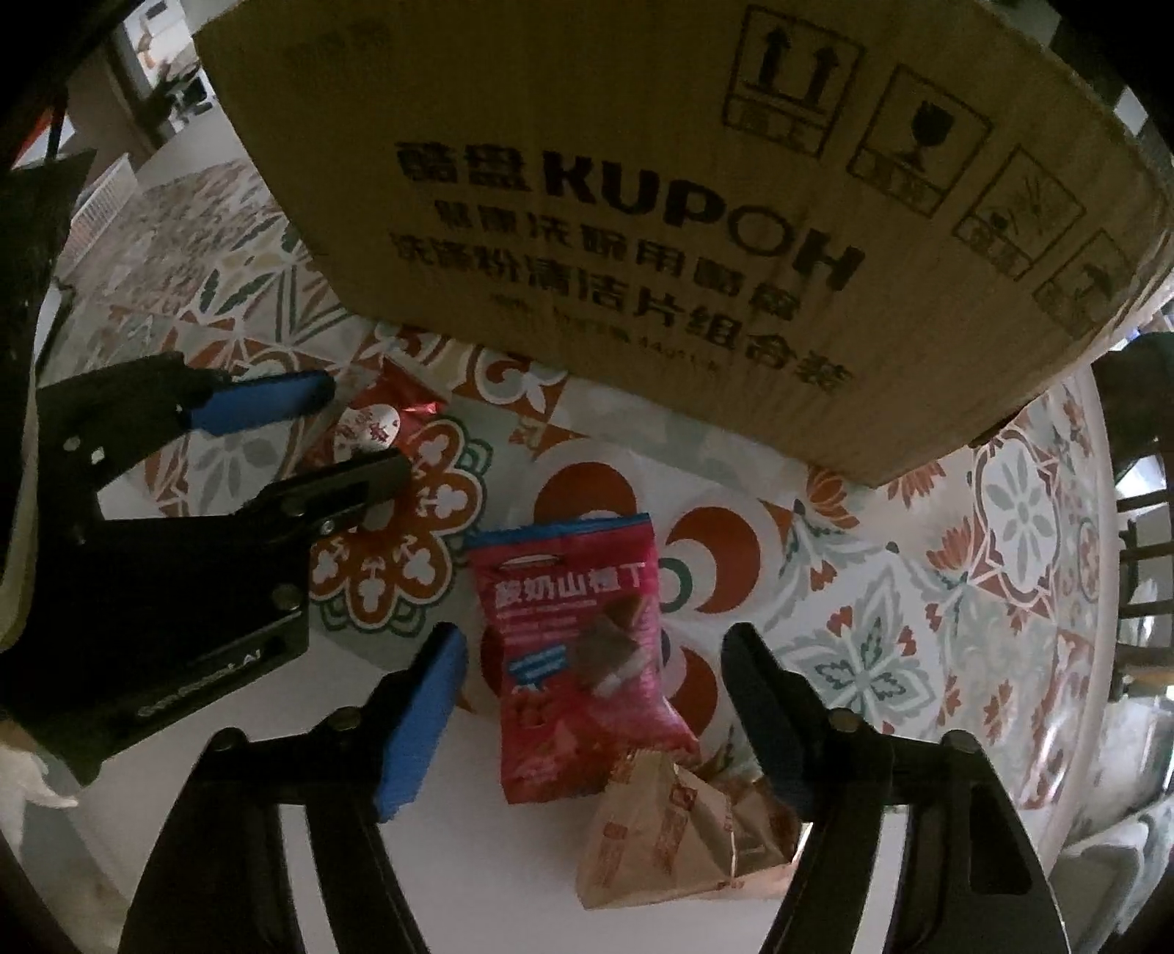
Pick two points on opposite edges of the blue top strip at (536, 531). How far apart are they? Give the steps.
Physical size ~ 5.8 cm
Opposite edges: (467, 541), (649, 517)
Size in pixels = sqrt((649 - 467)**2 + (541 - 517)**2) = 184 px
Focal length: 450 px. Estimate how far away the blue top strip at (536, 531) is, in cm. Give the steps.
Depth = focal length * physical size / size in pixels = 450 * 5.8 / 184 = 14.2 cm
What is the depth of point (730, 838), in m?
0.082
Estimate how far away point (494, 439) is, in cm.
15.3
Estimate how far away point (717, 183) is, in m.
0.063
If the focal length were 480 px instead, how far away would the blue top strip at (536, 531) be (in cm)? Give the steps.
Depth = focal length * physical size / size in pixels = 480 * 5.8 / 184 = 15.1 cm
